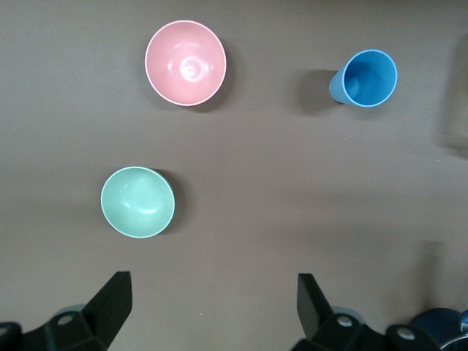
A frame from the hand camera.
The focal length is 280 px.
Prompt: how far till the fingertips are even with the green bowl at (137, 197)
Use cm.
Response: 40.0 cm.

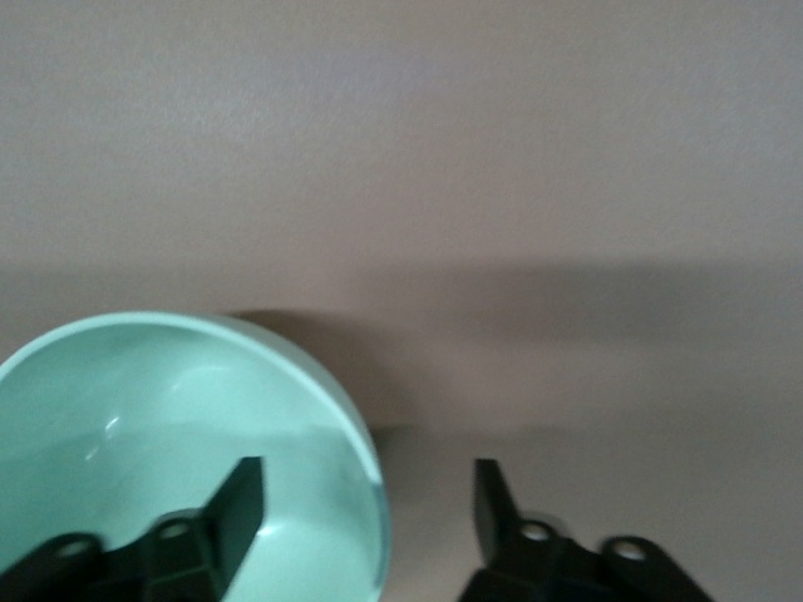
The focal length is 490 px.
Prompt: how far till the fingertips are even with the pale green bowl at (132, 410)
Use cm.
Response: 2.5 cm.

